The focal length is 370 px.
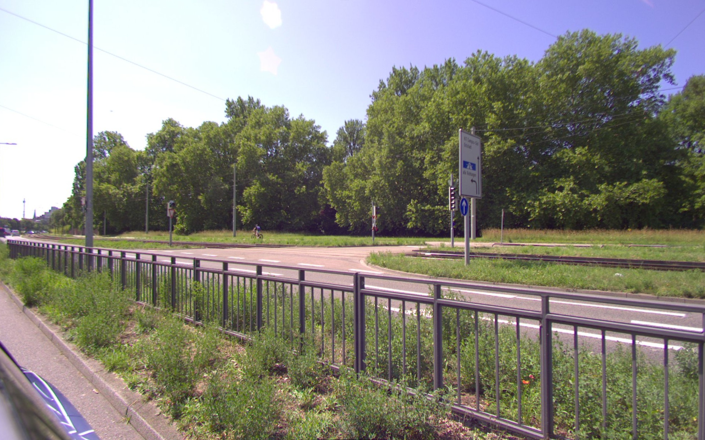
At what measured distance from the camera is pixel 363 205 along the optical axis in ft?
159

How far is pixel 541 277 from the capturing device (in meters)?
9.88

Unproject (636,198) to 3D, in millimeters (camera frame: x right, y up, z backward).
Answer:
(27568, 1904, -34897)

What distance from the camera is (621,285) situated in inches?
342

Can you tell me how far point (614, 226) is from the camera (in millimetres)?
36039

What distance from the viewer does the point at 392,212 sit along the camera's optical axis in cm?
4607

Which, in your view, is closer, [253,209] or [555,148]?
[555,148]

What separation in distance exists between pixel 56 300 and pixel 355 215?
50518mm

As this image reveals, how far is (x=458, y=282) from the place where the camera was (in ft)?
36.2

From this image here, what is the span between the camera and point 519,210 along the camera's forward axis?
125 ft

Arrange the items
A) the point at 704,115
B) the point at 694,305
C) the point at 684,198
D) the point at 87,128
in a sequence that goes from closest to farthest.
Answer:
1. the point at 694,305
2. the point at 87,128
3. the point at 684,198
4. the point at 704,115

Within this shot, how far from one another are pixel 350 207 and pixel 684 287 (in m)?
42.6

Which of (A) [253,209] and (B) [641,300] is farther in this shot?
(A) [253,209]

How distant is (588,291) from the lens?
8841 millimetres

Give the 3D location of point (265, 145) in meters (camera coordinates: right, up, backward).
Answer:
(-14.48, 12.73, -64.92)

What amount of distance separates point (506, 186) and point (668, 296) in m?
34.9

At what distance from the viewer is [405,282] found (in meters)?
11.0

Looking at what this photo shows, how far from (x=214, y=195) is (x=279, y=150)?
44.7 ft

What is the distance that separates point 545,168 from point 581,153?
3.59m

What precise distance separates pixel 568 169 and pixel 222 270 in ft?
124

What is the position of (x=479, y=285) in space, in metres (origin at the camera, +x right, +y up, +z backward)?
(3.83, -1.87, -10.56)

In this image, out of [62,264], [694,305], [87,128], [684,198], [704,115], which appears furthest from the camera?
[704,115]

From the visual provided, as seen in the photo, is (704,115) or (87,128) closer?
(87,128)
